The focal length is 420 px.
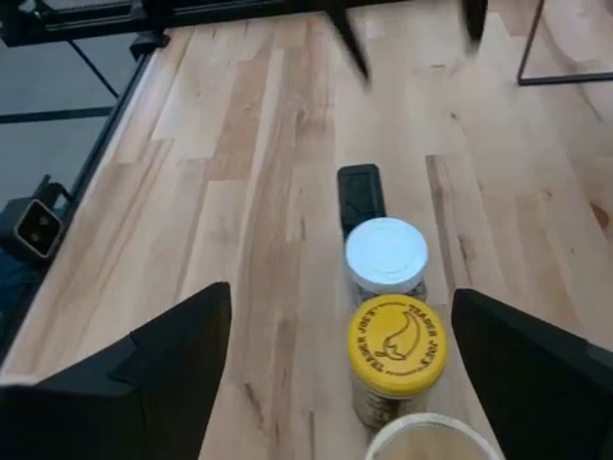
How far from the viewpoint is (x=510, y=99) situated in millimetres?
453

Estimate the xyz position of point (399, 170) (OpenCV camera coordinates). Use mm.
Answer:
(92, -59, 410)

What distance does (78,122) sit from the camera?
1909 millimetres

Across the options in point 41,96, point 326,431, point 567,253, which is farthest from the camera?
point 41,96

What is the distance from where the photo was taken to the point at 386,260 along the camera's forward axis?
0.739 feet

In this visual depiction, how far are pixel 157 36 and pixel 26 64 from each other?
226.9 cm

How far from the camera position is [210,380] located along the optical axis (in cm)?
8.8

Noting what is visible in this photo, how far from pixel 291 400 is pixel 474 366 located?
22.2 cm

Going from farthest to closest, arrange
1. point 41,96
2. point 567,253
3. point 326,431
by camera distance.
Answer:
1. point 41,96
2. point 567,253
3. point 326,431

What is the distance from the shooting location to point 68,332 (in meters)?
0.347

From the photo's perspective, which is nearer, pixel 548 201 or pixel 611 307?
pixel 611 307

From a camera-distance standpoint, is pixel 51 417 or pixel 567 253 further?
pixel 567 253

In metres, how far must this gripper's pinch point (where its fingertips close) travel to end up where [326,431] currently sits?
0.204

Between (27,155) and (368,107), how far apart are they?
1.875 meters

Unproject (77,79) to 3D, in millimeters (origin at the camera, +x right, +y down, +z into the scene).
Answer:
(-1201, -785, 2144)

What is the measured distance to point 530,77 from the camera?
0.470 m

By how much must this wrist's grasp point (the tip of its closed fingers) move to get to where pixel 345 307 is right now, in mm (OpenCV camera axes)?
(21, 42, 220)

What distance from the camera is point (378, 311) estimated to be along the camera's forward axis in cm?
20.5

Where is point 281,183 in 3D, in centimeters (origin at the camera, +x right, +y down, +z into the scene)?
(-2.5, -4.7, 42.1)

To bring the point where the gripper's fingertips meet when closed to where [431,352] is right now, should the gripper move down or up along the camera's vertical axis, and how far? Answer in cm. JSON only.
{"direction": "down", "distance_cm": 3.7}

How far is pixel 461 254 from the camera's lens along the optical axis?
1.128 feet

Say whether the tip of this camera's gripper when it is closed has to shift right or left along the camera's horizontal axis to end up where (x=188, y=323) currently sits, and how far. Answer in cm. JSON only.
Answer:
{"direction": "left", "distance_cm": 3.3}

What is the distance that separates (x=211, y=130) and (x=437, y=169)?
0.261m

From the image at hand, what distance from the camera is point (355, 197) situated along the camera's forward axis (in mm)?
288

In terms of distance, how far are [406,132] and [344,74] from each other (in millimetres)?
134

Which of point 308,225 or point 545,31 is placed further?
point 545,31

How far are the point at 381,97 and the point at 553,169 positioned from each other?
0.654 ft
